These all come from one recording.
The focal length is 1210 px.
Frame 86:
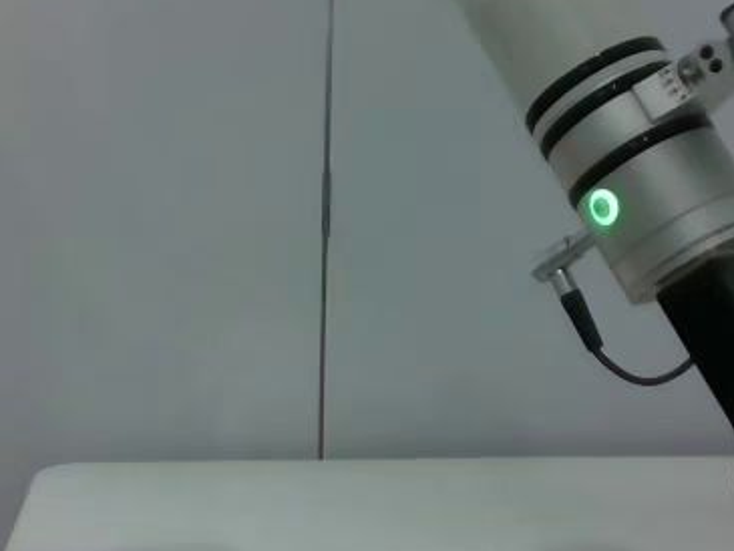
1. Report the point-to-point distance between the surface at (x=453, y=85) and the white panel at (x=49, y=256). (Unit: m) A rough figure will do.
0.31
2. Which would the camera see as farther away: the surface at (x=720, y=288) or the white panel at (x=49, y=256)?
white panel at (x=49, y=256)
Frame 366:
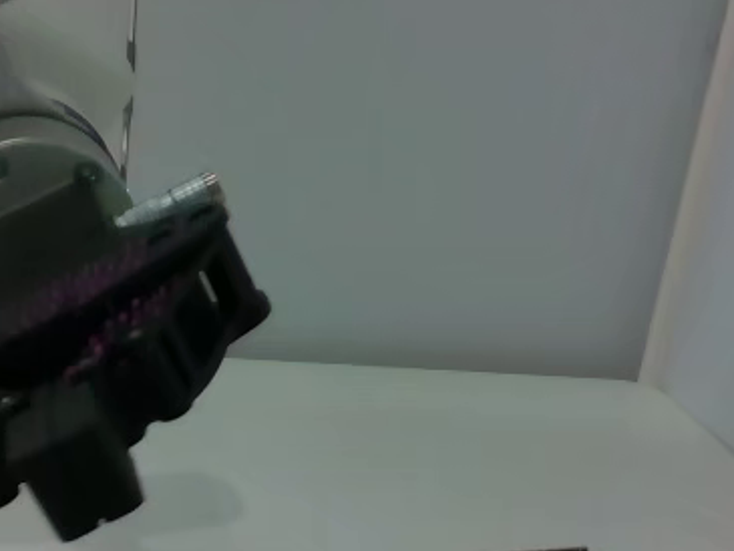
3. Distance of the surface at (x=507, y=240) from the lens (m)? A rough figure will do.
0.91
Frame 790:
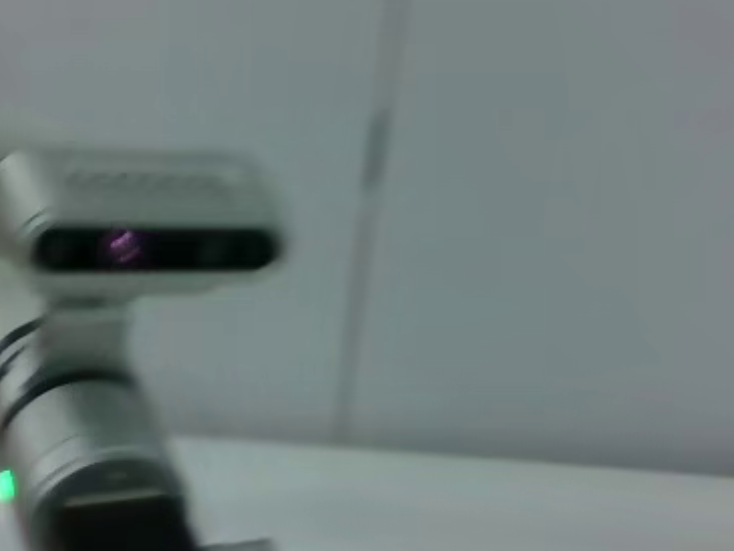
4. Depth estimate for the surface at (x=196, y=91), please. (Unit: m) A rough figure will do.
0.71
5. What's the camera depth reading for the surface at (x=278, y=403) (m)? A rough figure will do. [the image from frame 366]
0.81
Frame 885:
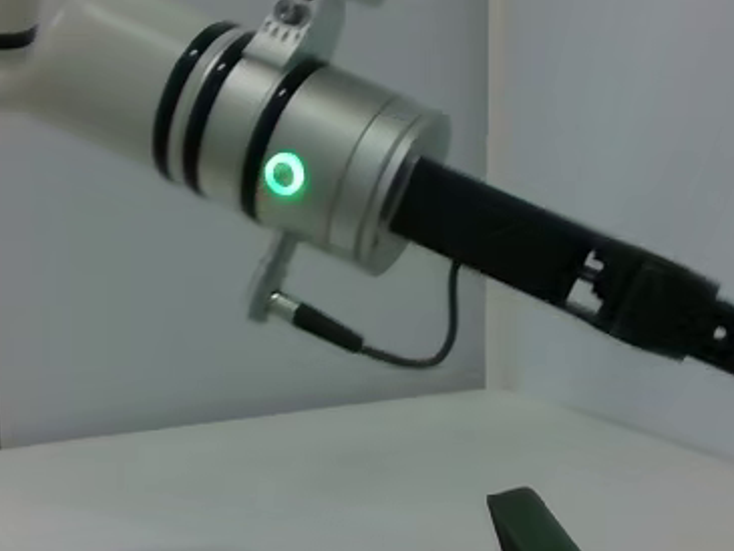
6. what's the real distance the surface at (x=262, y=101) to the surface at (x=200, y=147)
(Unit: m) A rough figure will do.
0.03
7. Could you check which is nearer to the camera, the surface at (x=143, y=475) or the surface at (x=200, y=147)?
surface at (x=200, y=147)
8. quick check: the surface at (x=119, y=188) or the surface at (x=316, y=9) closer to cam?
surface at (x=316, y=9)
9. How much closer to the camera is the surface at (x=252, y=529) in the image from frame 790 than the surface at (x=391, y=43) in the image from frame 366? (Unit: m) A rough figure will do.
0.20
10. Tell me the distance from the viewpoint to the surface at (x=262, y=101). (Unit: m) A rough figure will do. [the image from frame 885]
0.42
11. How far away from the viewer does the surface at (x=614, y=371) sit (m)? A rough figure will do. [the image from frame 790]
0.80
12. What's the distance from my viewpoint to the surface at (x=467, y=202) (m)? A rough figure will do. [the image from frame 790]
0.75
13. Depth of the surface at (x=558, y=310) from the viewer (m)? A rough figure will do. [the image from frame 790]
0.78
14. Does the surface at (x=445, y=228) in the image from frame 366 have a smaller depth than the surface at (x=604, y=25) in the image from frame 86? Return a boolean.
False
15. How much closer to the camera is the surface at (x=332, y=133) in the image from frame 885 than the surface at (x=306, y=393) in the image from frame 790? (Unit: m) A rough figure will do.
0.37
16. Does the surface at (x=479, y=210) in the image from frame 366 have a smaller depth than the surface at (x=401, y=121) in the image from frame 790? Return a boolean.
False
